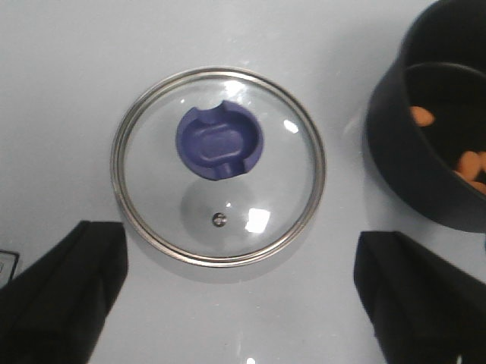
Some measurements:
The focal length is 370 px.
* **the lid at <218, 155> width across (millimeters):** 170
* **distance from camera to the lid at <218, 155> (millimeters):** 258
